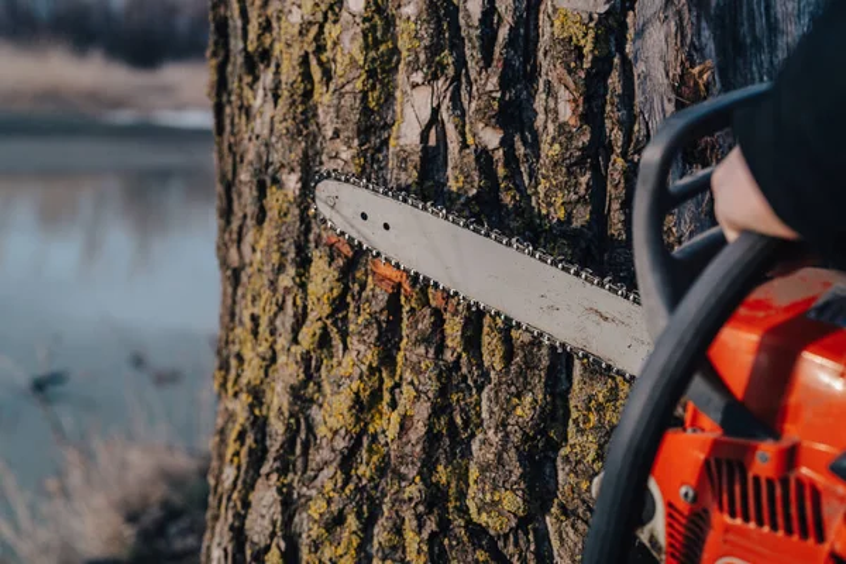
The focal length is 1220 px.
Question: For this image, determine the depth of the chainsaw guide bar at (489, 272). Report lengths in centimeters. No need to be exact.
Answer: 109 cm or so.

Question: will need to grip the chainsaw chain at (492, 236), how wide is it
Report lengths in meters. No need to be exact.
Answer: About 0.07 m.

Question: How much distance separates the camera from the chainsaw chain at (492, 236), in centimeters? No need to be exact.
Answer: Estimated at 107 cm.

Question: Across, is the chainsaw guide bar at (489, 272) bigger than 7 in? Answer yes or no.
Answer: No

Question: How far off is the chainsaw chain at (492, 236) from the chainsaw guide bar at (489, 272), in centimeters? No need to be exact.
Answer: The distance is about 4 cm.

